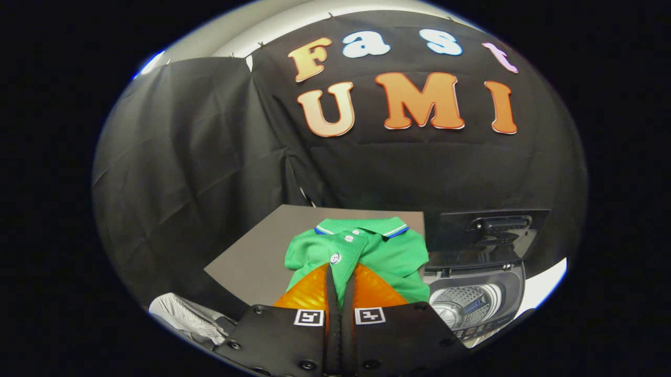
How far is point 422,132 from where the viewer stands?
648 mm

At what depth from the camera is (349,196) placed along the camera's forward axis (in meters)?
0.999

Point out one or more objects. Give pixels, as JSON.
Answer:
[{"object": "washing machine", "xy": [474, 301]}, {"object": "grey table", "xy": [246, 262]}, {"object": "green polo shirt", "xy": [377, 251]}]

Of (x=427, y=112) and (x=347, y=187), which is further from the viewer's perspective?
(x=347, y=187)

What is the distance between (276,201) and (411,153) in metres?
0.762

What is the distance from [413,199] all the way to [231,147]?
957 millimetres

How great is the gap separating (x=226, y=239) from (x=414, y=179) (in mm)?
979

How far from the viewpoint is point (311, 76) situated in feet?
2.083

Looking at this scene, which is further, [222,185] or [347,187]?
[347,187]

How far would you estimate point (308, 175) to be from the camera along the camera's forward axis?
39.47 inches

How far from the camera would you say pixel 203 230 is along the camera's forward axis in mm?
523

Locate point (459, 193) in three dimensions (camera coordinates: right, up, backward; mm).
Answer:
(615, -9, -712)

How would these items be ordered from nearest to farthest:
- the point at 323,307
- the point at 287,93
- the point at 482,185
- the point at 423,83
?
the point at 323,307 < the point at 423,83 < the point at 482,185 < the point at 287,93

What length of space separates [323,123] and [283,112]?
0.253 meters

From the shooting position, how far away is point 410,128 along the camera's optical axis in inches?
25.94

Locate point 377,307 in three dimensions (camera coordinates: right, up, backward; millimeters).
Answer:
(21, -75, -72)

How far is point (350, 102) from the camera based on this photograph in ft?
2.228

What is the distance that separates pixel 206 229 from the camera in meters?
0.542
